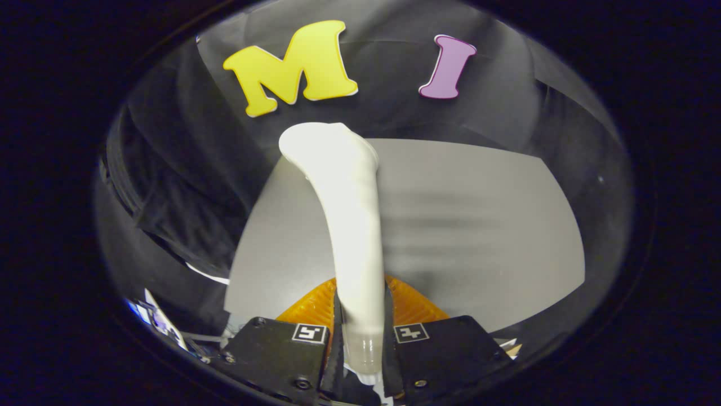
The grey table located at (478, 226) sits 7.2 inches from the camera.
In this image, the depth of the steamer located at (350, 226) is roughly 4.9 inches.
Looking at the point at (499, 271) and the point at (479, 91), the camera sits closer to the point at (499, 271).
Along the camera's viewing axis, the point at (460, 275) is 6.0 inches out.
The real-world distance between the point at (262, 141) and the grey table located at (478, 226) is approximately 25.9 inches.
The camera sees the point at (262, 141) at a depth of 20.5 inches.
